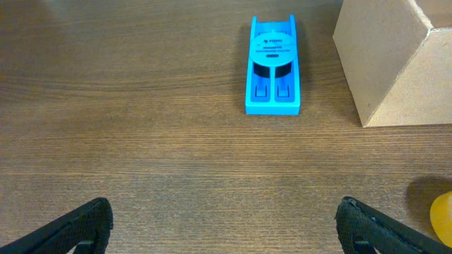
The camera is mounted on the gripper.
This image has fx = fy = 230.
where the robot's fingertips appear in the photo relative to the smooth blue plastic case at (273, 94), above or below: below
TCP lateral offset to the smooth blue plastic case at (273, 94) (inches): right by 2
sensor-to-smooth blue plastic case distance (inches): 9
